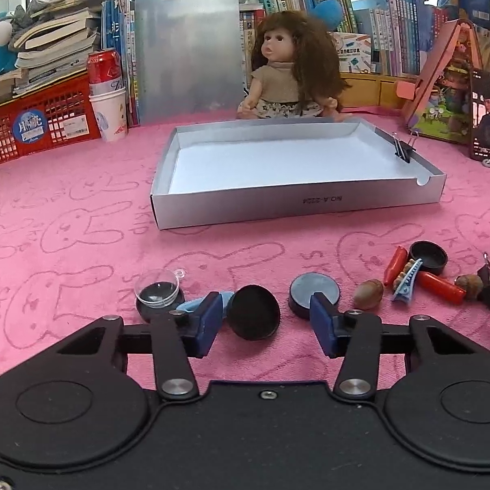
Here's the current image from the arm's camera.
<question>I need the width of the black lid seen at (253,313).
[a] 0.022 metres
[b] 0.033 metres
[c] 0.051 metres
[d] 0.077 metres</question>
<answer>[b]</answer>
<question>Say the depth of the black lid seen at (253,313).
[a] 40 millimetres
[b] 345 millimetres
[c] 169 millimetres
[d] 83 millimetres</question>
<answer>[c]</answer>
